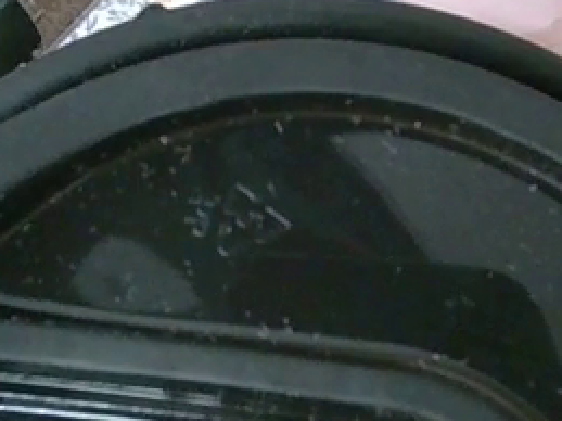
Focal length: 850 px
Guess how far point column 335, row 259 is from the lens. Use mm. Number only.
71
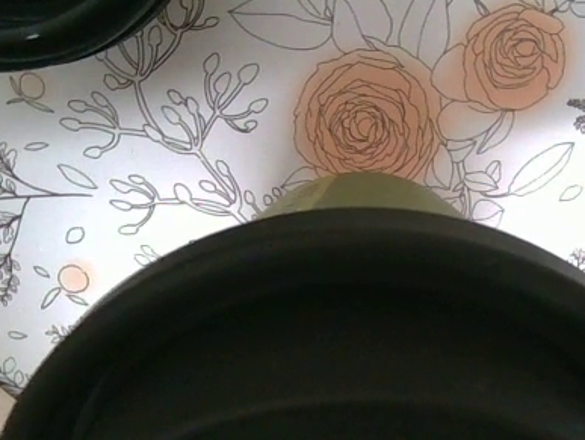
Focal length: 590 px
Guess how far point column 520, row 340 is from the lens. Use mm. Number only.
61
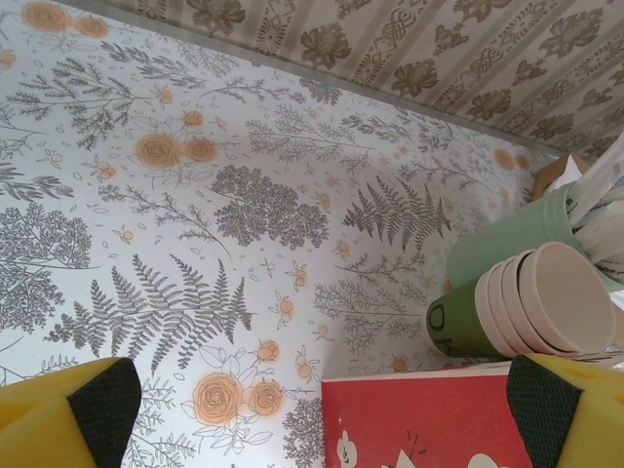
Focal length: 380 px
Guess how far point column 477, row 194 is from the lens. Use mm. Number only.
536
